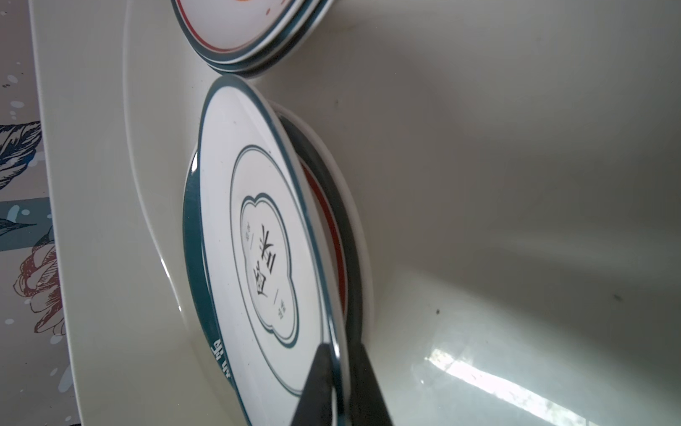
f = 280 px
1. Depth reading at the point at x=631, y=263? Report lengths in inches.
3.1 inches
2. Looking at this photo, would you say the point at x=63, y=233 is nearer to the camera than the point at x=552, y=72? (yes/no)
no
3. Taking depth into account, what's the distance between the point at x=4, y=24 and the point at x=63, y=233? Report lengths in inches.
22.2 inches
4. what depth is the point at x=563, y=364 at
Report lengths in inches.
3.6 inches
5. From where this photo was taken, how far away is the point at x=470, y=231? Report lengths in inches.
4.1 inches
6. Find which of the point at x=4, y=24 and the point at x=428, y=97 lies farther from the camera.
the point at x=4, y=24
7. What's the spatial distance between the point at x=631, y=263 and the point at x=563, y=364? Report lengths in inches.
1.4 inches
